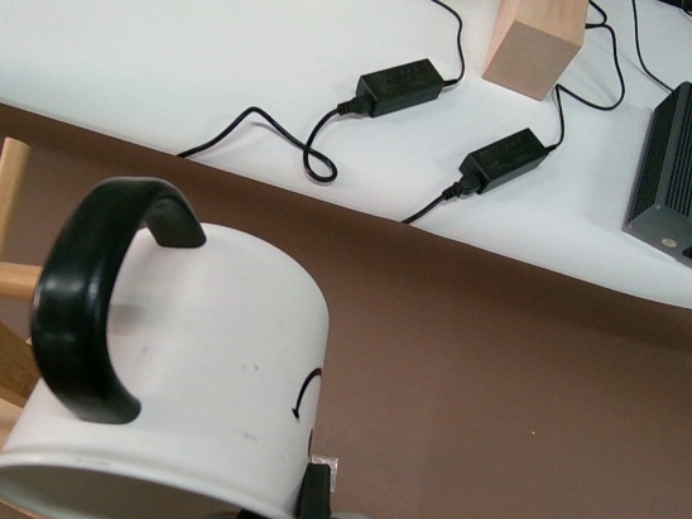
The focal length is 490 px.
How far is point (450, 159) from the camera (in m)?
0.62
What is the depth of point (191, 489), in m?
0.12
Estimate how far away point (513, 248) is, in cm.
58.7
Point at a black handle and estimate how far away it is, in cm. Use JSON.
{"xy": [78, 274], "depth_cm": 9.2}
